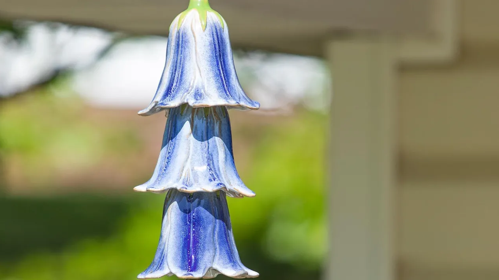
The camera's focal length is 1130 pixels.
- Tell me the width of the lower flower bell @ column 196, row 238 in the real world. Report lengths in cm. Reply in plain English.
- Approximately 6.5 cm.
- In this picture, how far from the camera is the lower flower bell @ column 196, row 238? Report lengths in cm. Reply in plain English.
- 70.5 cm.
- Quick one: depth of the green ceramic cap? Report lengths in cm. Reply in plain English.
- It's roughly 73.3 cm from the lens.
